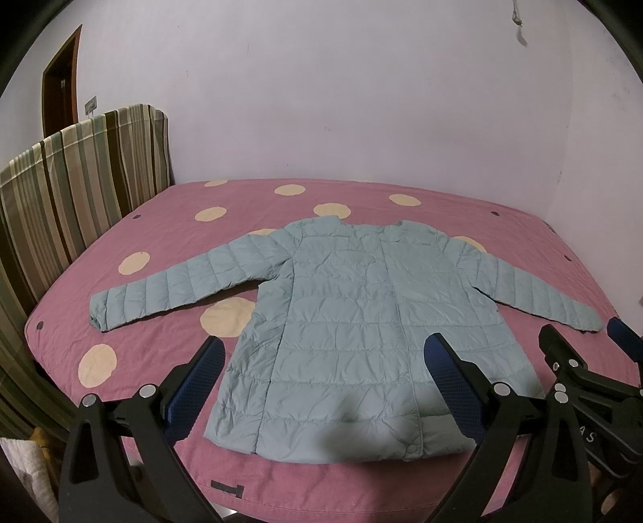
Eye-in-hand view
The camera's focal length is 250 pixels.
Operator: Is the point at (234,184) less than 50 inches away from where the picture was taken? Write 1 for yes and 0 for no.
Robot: 1
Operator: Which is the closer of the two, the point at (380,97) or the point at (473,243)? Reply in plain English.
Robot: The point at (473,243).
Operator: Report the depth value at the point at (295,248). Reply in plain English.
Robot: 19.8 inches from the camera.
